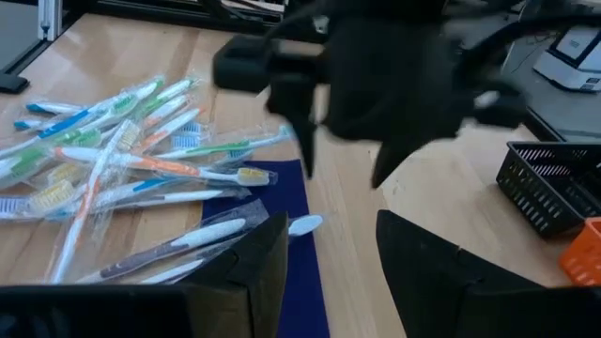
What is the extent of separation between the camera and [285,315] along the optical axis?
0.723 feet

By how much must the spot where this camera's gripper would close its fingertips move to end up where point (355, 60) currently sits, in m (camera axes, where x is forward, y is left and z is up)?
(0.021, -0.012, 0.066)

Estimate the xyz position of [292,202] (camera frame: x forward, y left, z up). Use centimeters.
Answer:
(29.5, 0.9, -3.1)

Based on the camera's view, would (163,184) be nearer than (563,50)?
Yes

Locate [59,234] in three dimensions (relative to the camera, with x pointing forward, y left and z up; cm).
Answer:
(23.3, 18.7, -4.9)

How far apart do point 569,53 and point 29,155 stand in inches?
152.04

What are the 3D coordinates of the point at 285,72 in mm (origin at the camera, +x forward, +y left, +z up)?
(178, 9, 57)

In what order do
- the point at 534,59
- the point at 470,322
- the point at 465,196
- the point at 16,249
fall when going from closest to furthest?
1. the point at 470,322
2. the point at 16,249
3. the point at 465,196
4. the point at 534,59

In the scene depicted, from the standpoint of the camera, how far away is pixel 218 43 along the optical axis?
50.4 centimetres

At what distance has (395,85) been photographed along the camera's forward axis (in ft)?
0.410

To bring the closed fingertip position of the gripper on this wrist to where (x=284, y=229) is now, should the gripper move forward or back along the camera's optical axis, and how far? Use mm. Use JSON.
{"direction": "back", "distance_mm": 20}

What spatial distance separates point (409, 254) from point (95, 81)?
432mm

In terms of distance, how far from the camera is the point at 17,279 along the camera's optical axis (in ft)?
0.677

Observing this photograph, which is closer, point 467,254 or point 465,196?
point 467,254

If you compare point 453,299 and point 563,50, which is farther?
point 563,50

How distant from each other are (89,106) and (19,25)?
0.851 ft

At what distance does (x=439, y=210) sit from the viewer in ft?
1.064

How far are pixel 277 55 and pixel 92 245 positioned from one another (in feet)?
0.656

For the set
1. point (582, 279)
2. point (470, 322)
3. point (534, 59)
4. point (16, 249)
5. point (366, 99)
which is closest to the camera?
point (470, 322)

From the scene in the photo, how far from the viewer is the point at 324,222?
0.943 ft

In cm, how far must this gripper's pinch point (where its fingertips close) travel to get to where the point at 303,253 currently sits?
15.8

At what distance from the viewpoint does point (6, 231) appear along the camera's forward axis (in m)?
0.228

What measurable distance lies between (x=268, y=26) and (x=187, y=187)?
1.255ft

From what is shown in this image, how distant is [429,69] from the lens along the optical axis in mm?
122

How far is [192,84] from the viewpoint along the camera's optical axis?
1.326 ft

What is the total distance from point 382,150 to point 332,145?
0.141m

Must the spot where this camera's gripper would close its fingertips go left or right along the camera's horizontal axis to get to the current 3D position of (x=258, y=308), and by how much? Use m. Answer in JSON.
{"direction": "left", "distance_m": 0.020}
